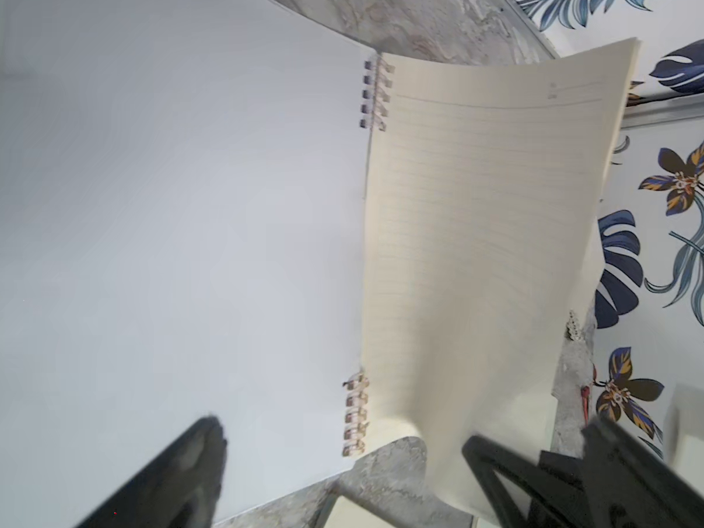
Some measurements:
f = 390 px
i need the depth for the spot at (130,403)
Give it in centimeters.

19.4cm

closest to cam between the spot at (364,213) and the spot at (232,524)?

the spot at (232,524)

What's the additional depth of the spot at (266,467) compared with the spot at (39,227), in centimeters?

7.1cm

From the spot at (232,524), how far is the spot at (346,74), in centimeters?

25.0cm

